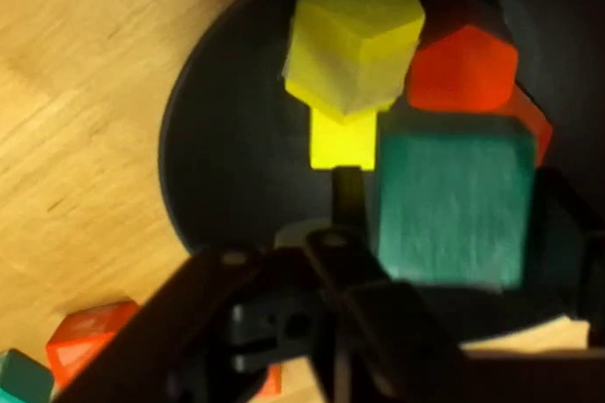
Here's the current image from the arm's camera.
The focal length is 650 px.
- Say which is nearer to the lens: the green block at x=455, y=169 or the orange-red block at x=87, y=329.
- That's the green block.
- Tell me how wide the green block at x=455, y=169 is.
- I'd put it at 38 millimeters.
